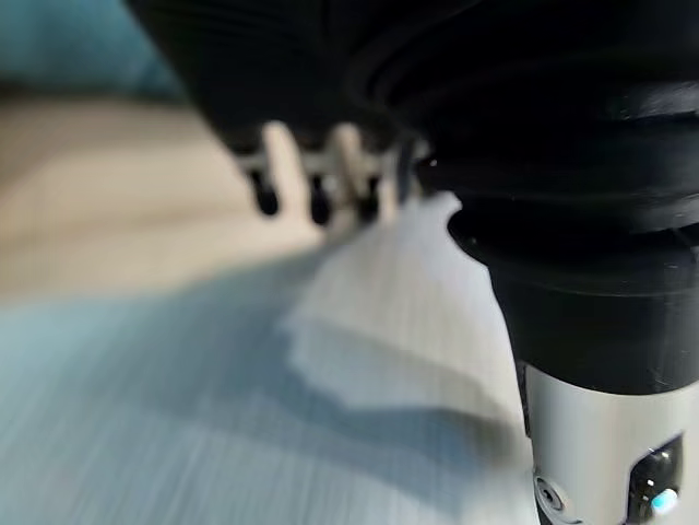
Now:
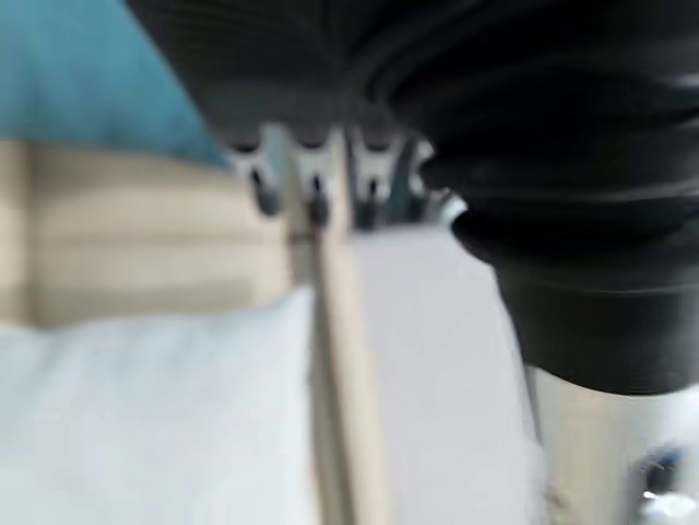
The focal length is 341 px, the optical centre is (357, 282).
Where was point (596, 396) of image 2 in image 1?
on the gripper
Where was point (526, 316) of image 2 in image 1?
on the gripper
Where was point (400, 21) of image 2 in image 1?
on the gripper
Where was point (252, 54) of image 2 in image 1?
on the gripper
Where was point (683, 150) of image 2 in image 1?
on the gripper
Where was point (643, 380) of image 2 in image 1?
on the gripper
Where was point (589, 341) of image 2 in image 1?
on the gripper
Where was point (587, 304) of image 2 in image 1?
on the gripper
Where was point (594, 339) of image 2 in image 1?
on the gripper
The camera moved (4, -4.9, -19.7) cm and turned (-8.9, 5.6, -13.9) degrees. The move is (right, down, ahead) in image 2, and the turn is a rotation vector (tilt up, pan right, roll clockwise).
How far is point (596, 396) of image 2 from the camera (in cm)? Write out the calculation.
Same point in image 1: it moves with the camera, so can't triangulate
Depth ≈ 7.8 cm
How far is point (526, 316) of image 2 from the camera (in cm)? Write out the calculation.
Same point in image 1: it moves with the camera, so can't triangulate
Depth ≈ 8.1 cm
